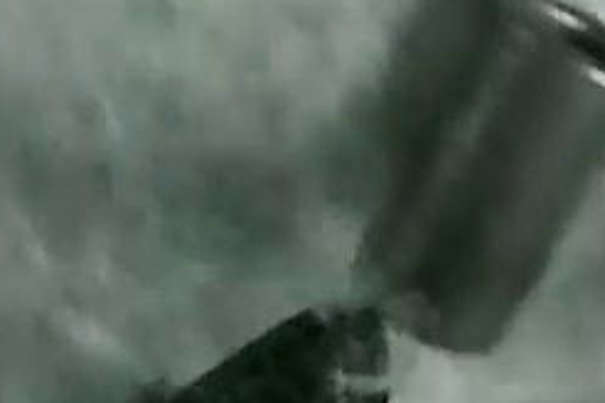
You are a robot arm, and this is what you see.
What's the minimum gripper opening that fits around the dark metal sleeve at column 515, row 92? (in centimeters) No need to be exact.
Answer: about 2 centimeters
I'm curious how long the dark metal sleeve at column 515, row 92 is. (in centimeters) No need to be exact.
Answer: about 4 centimeters
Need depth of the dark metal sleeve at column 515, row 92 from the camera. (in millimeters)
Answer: about 112 millimeters
